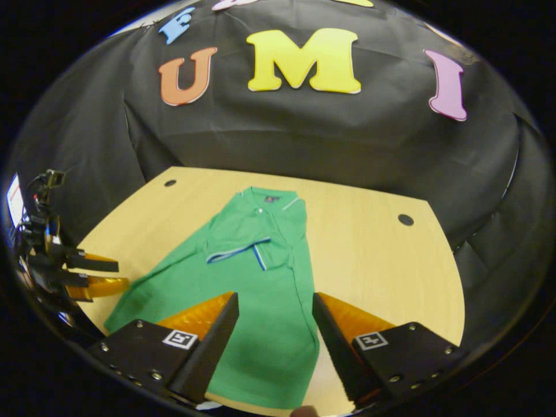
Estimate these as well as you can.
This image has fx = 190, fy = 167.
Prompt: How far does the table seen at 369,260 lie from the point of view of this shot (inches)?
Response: Depth: 13.8 in.

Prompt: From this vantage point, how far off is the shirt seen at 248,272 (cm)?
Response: The shirt seen at 248,272 sits about 32.8 cm away.

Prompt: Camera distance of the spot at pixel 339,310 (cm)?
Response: That's 10.8 cm.

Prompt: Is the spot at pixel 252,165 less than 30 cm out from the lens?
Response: no

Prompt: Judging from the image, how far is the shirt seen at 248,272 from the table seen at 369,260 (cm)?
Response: About 25.5 cm, straight-line.

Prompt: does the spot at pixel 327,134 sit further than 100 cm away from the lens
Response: no

